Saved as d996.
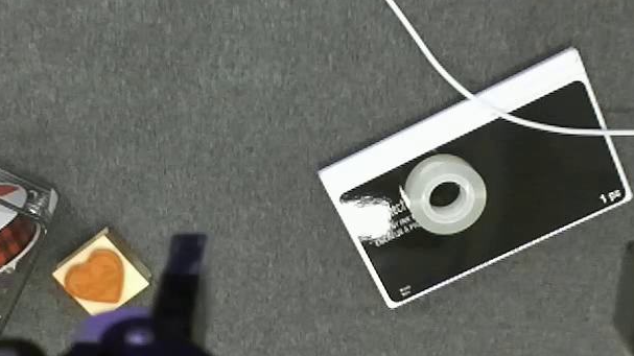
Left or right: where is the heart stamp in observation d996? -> left
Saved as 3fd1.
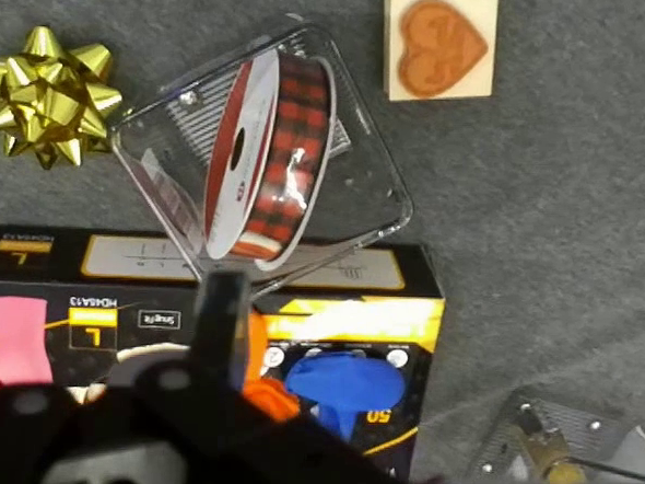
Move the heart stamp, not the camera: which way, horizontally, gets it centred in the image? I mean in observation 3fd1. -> left
